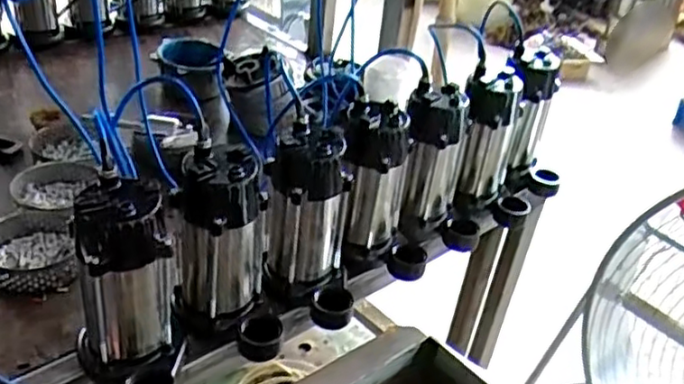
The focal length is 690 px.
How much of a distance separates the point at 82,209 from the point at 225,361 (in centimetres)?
28.1

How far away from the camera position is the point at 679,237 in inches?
47.26

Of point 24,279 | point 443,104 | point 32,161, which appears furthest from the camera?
point 32,161

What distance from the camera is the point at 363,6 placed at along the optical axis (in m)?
1.753

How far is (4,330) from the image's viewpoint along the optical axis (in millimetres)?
840

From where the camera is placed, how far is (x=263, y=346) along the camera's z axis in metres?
0.827

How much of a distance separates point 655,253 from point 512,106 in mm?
417

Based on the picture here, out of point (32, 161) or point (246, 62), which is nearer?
point (32, 161)

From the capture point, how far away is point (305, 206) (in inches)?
33.72

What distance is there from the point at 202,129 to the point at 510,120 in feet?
1.715

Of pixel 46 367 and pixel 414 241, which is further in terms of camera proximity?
pixel 414 241

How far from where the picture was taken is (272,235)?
3.078 ft

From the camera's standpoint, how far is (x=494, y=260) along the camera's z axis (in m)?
1.444

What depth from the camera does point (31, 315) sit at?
862 mm

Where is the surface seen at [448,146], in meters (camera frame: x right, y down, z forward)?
(0.158, -0.067, 1.015)

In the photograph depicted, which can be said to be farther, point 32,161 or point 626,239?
point 626,239

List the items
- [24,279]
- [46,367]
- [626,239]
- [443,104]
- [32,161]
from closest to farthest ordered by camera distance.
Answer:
[46,367] → [24,279] → [443,104] → [32,161] → [626,239]

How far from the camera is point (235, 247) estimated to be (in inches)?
31.88

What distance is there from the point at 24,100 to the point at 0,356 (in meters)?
0.647

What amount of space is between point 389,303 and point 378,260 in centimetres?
95.7

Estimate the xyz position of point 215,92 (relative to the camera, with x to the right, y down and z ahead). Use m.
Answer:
(-0.267, -0.210, 1.445)

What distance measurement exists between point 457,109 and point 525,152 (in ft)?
1.023

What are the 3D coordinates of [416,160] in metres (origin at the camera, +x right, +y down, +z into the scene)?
(0.116, -0.048, 1.067)
